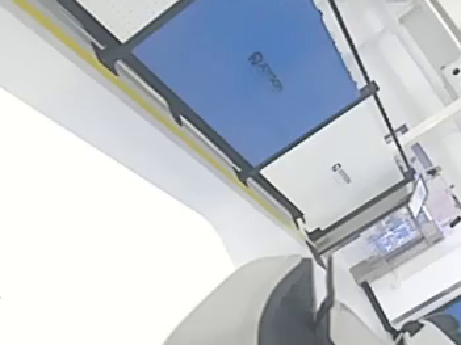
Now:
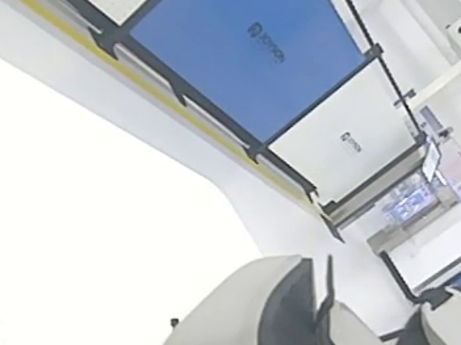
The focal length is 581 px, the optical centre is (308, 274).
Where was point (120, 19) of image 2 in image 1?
[123, 36]
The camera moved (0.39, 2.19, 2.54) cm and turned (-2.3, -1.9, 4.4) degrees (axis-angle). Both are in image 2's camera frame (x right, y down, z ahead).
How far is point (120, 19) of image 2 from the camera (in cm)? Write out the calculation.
Same point in image 1: (123, 36)
Lens distortion: small
Corrected for the turn = (123, 36) rotated by (2.3, 1.9, -4.4) degrees = (122, 25)
Parallax in y = 25 - 19 = 6 px, too small to triangulate
Estimated depth: about 276.9 cm
